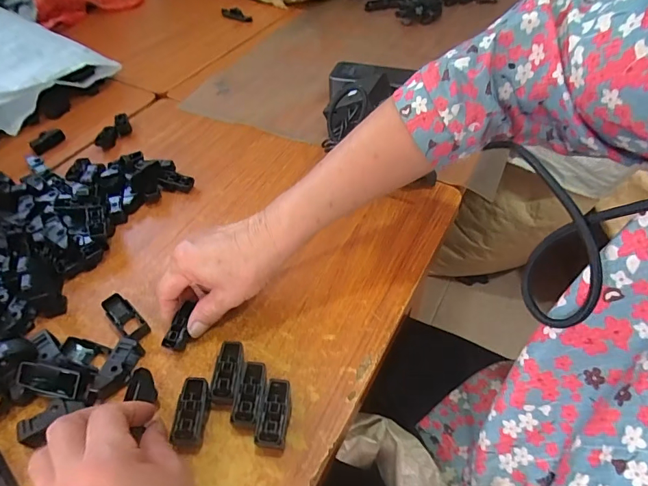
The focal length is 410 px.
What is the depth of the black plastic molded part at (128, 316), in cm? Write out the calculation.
Edges: (107, 297), (142, 338)
True size ≈ 5.2 cm
Size in pixels = √((142 - 107)² + (338 - 297)²) = 54 px
Depth = focal length × true size / size in pixels = 410 × 5.2 / 54 = 39.5 cm
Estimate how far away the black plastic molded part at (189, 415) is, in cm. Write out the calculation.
Edges: (200, 377), (183, 452)
True size ≈ 6.2 cm
Size in pixels = √((200 - 183)² + (452 - 377)²) = 77 px
Depth = focal length × true size / size in pixels = 410 × 6.2 / 77 = 33.0 cm
